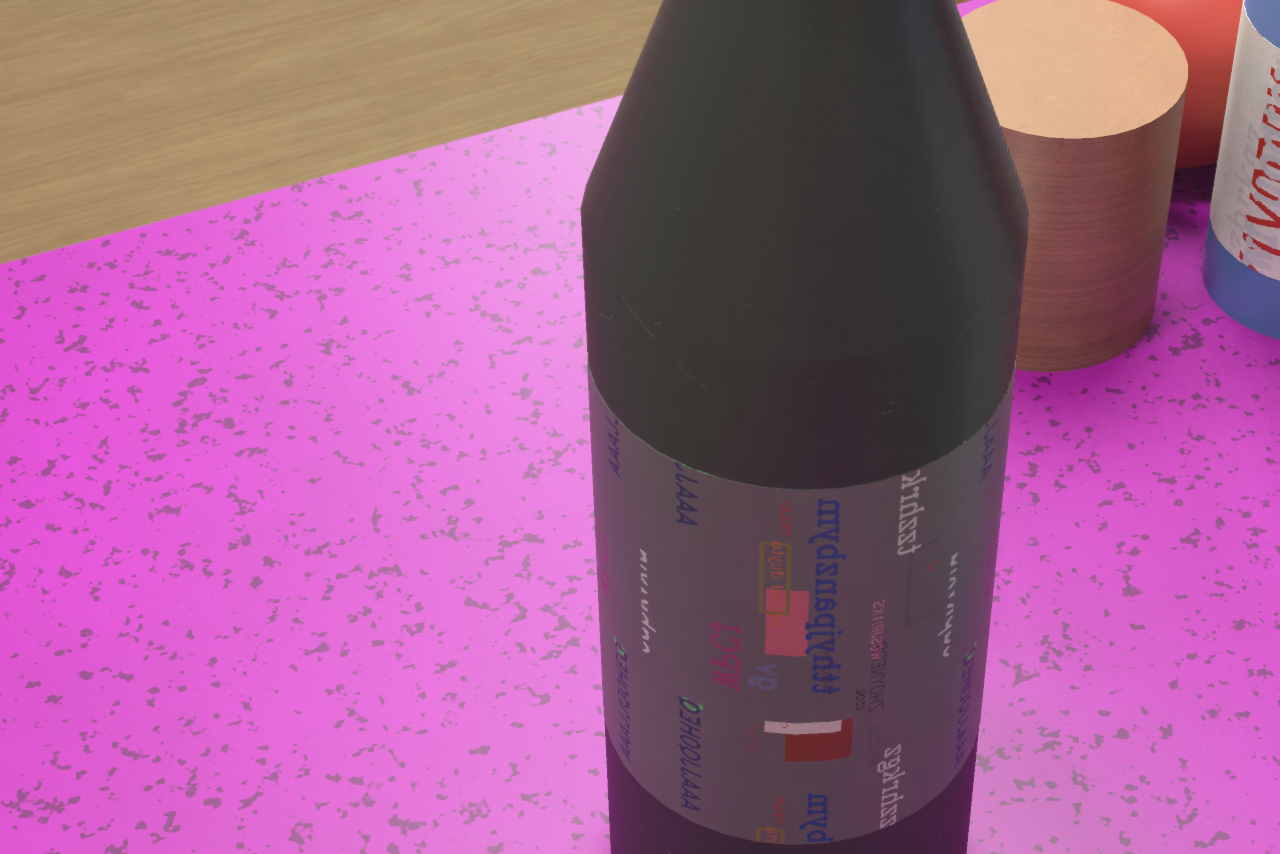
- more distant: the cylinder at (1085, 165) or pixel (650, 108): The cylinder at (1085, 165).
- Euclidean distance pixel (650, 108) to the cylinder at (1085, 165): 18.6 cm.
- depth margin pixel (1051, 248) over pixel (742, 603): 14.8 cm.
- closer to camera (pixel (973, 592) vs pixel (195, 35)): Pixel (973, 592).
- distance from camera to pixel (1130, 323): 53.8 cm.
